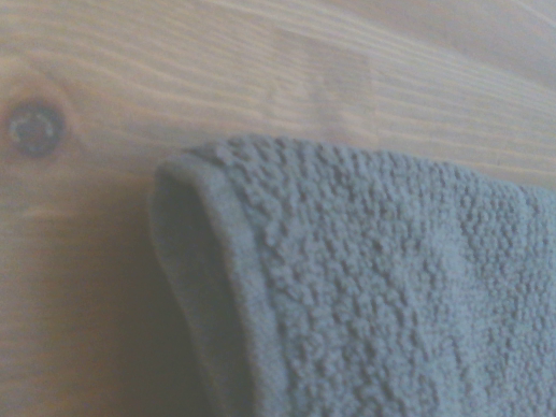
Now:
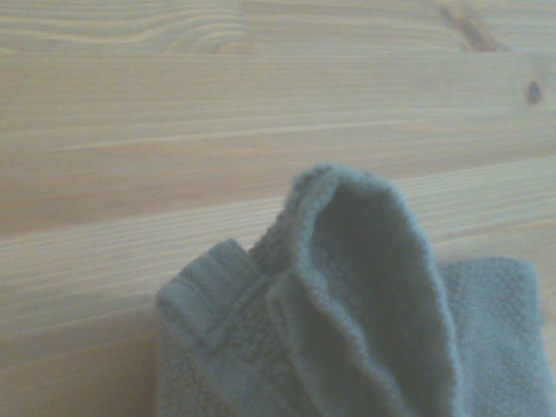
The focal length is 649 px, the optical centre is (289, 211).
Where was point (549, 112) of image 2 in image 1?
out of view
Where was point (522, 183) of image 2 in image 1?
out of view
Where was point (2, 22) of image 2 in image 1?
out of view
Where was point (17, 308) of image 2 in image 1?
[476, 137]
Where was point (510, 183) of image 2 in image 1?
out of view
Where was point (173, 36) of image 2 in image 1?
out of view
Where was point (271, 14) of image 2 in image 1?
out of view
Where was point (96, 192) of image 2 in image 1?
[509, 39]
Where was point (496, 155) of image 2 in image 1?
out of view
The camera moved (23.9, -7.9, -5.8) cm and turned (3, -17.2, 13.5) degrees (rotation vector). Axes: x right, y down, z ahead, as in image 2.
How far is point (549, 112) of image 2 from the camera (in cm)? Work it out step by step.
Match in image 1: out of view, so can't triangulate
Depth ≈ 47.3 cm
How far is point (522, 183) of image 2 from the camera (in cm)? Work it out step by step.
Match in image 1: out of view, so can't triangulate
Depth ≈ 43.5 cm
